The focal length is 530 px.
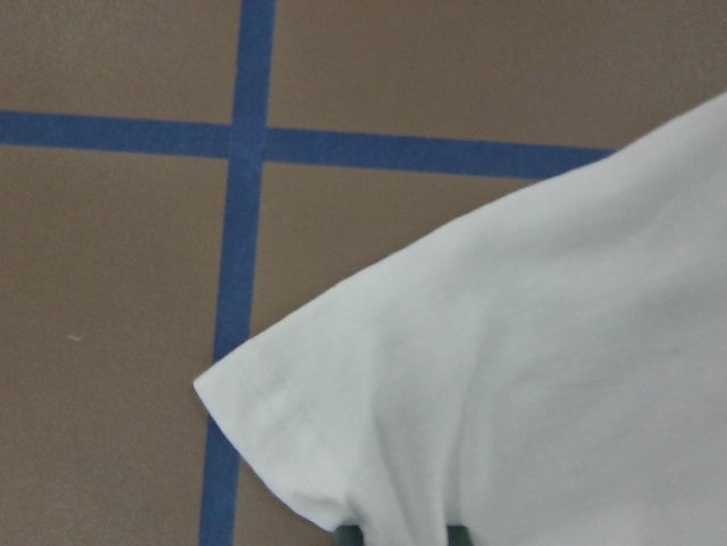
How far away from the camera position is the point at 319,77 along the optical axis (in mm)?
151

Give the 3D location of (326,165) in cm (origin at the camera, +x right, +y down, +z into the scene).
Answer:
(-1.1, -3.2, 15.1)

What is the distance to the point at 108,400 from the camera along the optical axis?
0.501 feet

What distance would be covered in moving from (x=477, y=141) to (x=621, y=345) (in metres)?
0.069

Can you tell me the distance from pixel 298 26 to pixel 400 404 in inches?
4.36

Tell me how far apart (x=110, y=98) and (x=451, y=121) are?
9.9 cm

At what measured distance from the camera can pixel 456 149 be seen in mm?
150

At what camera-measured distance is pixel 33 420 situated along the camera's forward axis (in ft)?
0.503

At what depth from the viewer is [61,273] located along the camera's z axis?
15.3cm

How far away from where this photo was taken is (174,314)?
152 millimetres

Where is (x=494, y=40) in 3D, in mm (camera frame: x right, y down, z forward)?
(37, -67, 150)

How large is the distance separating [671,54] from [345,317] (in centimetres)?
11.8

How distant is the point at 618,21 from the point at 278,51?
9.7cm

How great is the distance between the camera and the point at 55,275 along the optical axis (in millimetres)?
153

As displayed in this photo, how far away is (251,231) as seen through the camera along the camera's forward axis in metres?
0.152

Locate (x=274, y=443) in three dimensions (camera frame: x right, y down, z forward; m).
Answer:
(-0.025, 0.047, 0.149)

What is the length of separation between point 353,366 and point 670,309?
88mm

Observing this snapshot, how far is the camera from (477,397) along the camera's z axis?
145 millimetres
